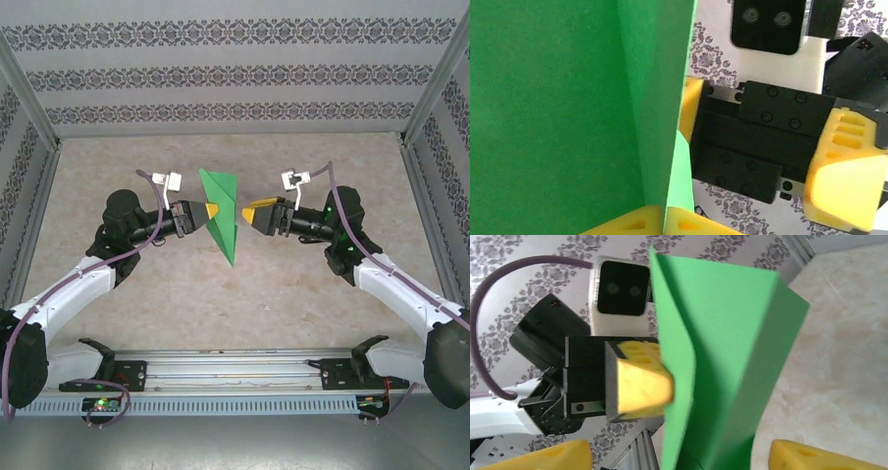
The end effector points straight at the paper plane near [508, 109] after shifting 2.4 inches to the left and 0.2 inches up.
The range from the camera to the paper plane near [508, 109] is 5.6 inches.
